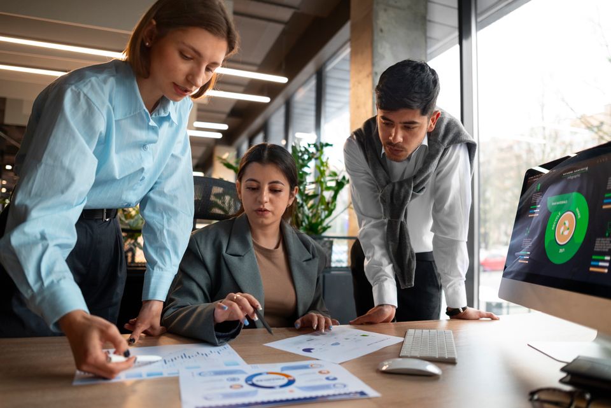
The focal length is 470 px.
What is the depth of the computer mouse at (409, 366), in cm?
79.7
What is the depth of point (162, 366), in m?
0.84
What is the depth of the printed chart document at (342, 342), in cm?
101.8
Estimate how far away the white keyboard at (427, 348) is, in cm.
99.3
